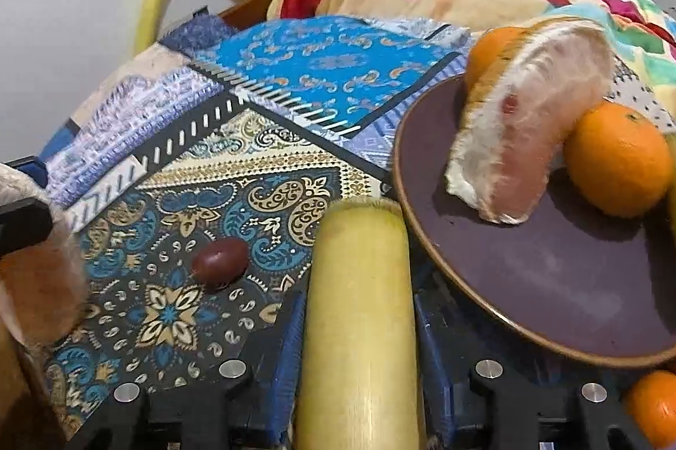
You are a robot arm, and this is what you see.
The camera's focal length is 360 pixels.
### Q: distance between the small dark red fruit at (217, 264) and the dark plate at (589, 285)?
The actual distance between the small dark red fruit at (217, 264) and the dark plate at (589, 285) is close to 15.9 cm.

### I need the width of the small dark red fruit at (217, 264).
The width across the small dark red fruit at (217, 264) works out to 1.9 cm.

